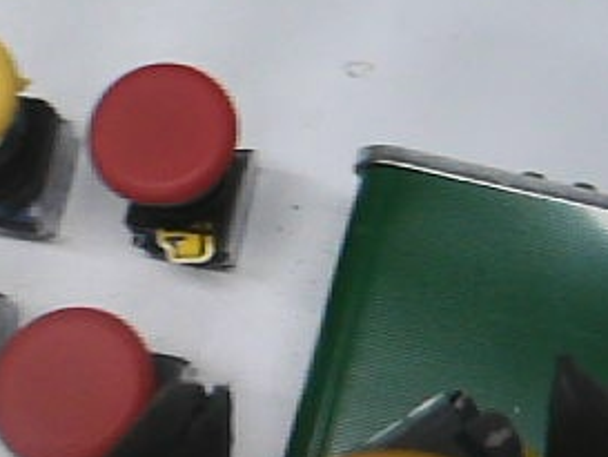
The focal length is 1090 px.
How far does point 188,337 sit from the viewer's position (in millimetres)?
339

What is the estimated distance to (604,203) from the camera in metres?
0.269

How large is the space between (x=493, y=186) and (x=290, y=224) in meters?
0.090

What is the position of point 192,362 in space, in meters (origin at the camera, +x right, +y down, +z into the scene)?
(-0.034, 0.041, 0.336)

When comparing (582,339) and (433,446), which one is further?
(582,339)

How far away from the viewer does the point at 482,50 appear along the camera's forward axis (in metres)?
0.358

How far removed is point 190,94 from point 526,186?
89 mm

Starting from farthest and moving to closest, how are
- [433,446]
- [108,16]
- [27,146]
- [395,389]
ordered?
[108,16] → [27,146] → [395,389] → [433,446]

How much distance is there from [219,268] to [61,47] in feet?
0.306

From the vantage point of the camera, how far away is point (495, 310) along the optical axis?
0.867 ft

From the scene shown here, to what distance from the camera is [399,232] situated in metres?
0.271

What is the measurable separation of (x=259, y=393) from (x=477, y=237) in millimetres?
97

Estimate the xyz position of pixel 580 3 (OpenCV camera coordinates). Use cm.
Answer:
(9.3, -7.6, 36.1)

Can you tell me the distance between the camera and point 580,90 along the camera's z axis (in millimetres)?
351

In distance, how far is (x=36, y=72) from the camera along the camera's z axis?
367 mm

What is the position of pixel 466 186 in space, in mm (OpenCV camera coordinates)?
(41, -11, 273)

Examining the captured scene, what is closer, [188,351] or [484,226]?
[484,226]

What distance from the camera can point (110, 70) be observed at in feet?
1.198

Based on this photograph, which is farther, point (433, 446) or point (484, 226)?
point (484, 226)

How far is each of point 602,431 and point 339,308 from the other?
163 millimetres

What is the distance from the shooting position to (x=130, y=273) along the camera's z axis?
0.346 m

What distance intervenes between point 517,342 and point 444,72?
123mm

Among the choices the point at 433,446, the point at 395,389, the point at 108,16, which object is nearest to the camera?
the point at 433,446
